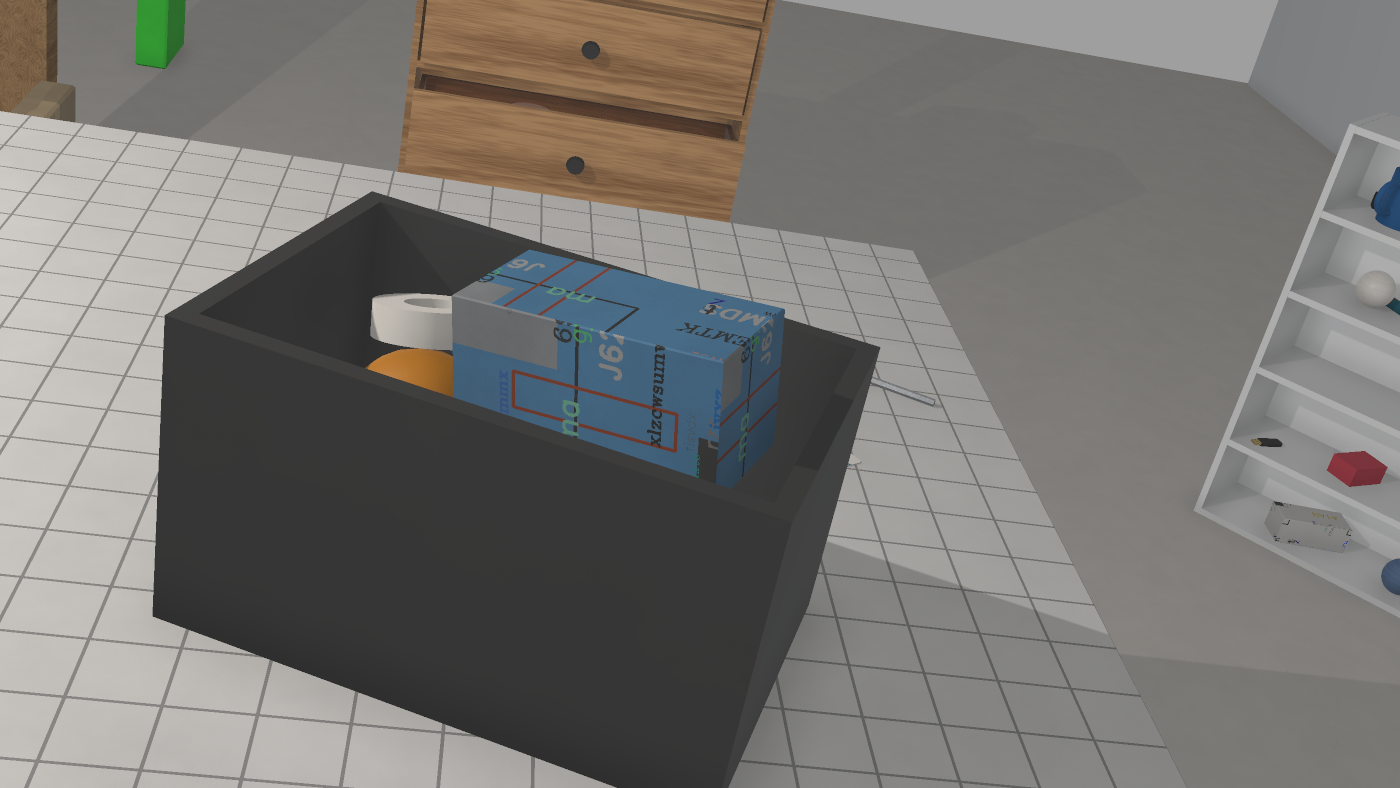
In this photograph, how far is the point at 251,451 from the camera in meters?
0.72

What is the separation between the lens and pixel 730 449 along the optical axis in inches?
28.23

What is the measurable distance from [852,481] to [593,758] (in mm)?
362

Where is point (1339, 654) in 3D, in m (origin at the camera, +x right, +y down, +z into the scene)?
(0.924, 0.376, 2.253)

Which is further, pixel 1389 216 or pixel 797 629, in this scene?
pixel 1389 216

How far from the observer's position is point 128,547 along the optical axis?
0.83 m

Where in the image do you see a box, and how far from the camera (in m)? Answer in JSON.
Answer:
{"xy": [622, 362], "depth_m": 0.706}

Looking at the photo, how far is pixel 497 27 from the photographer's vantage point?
2.33 metres

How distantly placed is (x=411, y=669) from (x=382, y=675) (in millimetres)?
17

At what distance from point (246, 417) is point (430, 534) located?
0.10m

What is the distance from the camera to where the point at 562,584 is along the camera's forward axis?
703 millimetres

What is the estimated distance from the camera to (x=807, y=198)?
11.556 feet

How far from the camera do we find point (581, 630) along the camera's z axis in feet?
2.33

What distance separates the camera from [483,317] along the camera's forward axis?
73.1cm

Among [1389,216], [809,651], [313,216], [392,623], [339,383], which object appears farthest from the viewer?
[1389,216]

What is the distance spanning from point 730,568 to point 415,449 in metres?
0.15

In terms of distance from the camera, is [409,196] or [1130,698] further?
[409,196]

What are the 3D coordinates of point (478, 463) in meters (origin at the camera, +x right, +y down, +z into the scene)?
(-0.098, 0.031, 0.690)
